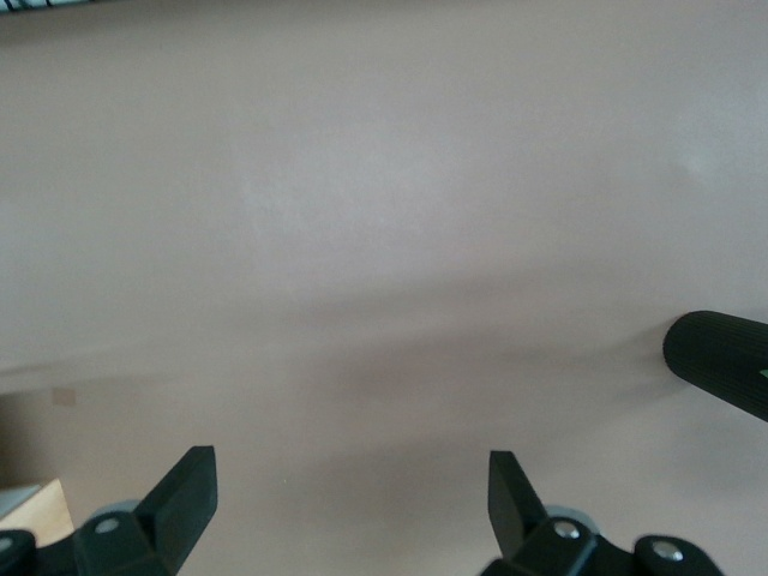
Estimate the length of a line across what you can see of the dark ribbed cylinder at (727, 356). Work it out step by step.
Actual span ≈ 9.3 cm
Opposite edges: (709, 393), (746, 319)
Span in the image = √((746 - 709)² + (393 - 319)²) = 83 px
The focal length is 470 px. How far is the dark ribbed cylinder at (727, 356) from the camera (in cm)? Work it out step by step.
Depth = focal length × actual span / span in the image = 470 × 9.3 / 83 = 52.7 cm
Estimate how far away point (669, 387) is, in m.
0.604
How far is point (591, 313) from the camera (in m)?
0.590
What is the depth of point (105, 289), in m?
0.574
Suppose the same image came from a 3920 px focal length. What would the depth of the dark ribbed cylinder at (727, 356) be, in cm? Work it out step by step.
Depth = focal length × actual span / span in the image = 3920 × 9.3 / 83 = 439.2 cm
